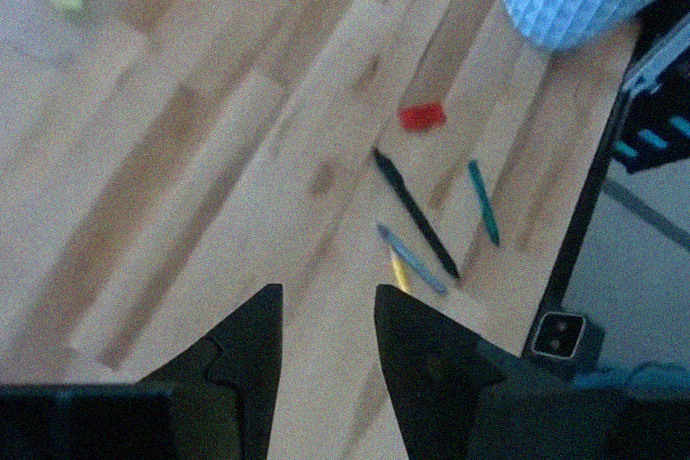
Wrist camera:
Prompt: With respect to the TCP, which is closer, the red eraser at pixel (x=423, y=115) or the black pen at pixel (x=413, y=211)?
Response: black pen

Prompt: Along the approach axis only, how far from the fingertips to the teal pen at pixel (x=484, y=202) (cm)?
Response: 30.2

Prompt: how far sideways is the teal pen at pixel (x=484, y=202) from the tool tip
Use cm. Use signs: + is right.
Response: 17.5

